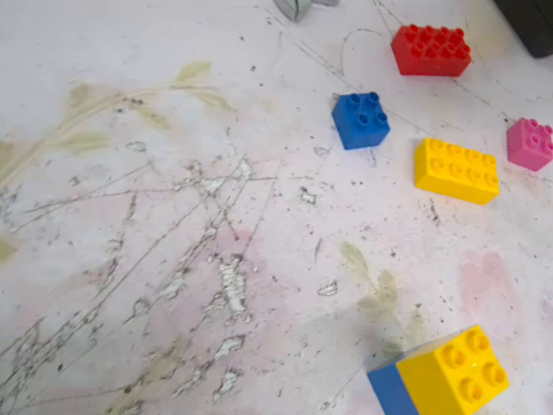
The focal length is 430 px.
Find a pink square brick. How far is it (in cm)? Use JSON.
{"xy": [530, 145], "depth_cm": 36.5}
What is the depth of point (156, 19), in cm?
30.2
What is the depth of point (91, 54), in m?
0.28
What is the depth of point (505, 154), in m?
0.38
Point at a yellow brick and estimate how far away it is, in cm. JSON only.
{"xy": [458, 172], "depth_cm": 32.6}
